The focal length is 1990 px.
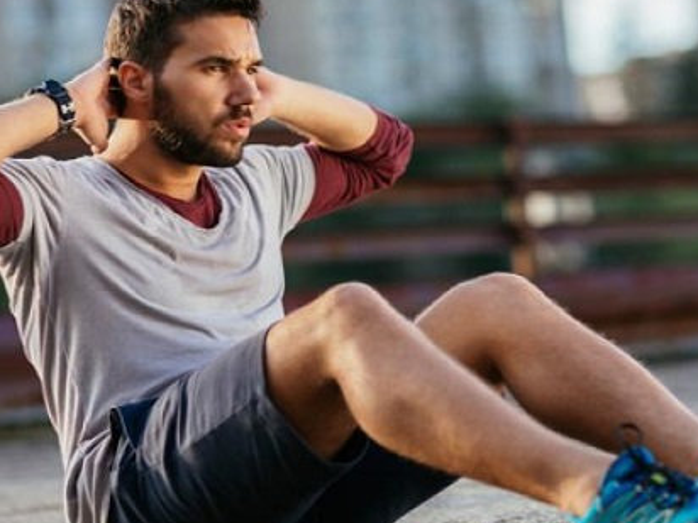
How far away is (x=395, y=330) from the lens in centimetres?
253

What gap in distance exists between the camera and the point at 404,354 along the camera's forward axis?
2513 mm

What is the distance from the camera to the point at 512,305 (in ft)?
9.16

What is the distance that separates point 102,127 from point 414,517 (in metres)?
1.13

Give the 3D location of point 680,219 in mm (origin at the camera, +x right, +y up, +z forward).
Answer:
(1847, 236, 11019)

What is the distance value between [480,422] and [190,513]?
55 centimetres

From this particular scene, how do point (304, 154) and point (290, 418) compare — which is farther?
point (304, 154)

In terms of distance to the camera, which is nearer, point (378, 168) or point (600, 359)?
point (600, 359)

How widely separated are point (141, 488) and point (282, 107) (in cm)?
77

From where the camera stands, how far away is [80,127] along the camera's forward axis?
3159 mm

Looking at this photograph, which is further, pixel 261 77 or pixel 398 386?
pixel 261 77

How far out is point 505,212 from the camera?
33.3ft

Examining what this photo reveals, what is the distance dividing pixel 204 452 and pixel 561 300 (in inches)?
285

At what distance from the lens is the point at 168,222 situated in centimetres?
301

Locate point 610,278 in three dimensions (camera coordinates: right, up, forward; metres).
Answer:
(1.35, -0.09, 10.19)

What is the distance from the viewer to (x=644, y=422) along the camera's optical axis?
8.75 feet

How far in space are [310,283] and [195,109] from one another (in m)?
54.0

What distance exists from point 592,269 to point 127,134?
7120mm

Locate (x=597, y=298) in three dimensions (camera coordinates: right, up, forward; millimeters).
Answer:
(1263, -190, 10073)

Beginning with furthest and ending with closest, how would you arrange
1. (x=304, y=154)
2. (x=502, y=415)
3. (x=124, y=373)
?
(x=304, y=154)
(x=124, y=373)
(x=502, y=415)

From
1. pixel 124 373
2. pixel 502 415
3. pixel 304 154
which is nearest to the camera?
pixel 502 415

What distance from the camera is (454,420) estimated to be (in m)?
2.46

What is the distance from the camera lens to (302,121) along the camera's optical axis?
3.42 meters
